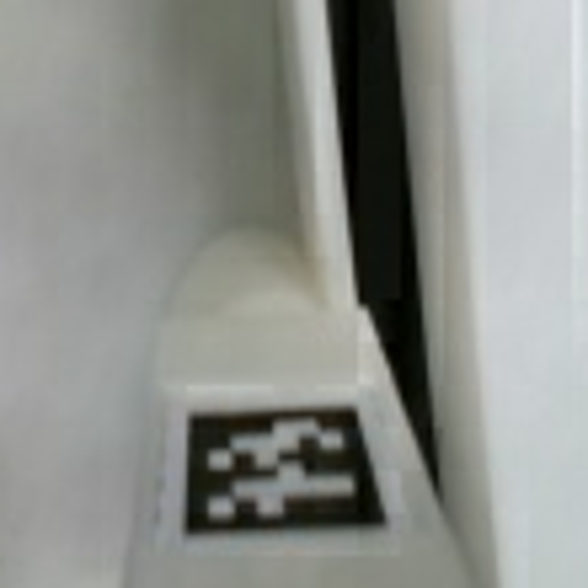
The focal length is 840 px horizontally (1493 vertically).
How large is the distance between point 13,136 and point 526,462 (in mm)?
88

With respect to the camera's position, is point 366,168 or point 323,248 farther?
point 366,168

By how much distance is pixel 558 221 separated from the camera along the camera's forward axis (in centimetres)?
12.7

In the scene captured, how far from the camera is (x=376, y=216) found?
15.4cm

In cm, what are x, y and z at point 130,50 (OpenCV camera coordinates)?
(-2.7, -2.3, 14.0)

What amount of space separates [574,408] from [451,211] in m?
0.025

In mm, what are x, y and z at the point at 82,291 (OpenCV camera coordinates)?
(-37, 0, 145)

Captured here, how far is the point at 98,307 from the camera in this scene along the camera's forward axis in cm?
14.6

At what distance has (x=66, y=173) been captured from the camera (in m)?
0.141

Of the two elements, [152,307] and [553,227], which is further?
[152,307]

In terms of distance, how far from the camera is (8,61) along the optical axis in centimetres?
13.7

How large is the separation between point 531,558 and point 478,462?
0.038ft

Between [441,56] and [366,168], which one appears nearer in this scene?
[441,56]

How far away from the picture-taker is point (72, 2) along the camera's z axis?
0.138m

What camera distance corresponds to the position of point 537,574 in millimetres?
135

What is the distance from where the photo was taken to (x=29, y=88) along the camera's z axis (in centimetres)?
13.9

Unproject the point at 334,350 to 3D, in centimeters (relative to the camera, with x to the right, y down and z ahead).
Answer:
(0.5, 0.4, 10.4)

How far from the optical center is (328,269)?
0.397 feet

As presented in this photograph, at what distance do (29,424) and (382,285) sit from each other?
0.065 m
